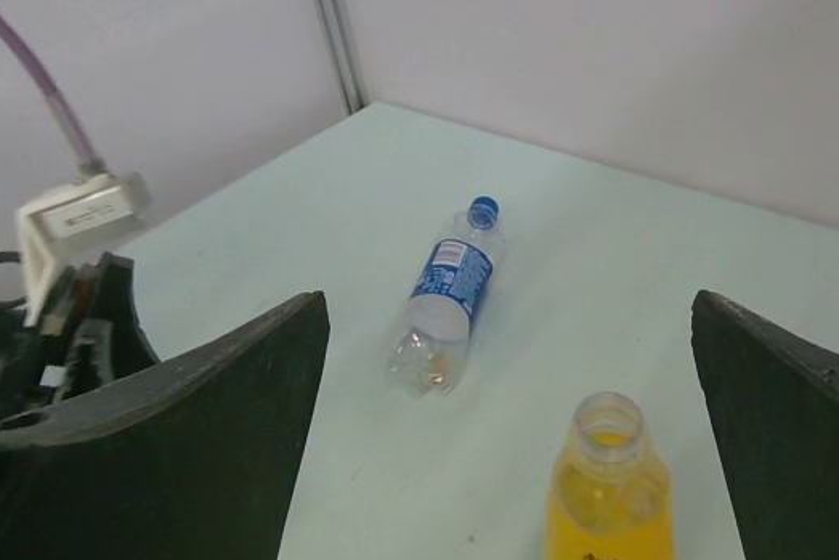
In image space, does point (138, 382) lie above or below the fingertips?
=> Below.
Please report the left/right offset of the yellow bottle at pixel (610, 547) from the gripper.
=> 4.1 cm right.
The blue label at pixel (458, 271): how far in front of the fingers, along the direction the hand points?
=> 24.4 cm.
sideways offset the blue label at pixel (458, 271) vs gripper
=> 4.7 cm left.
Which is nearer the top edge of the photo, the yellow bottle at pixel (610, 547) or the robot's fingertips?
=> The robot's fingertips.
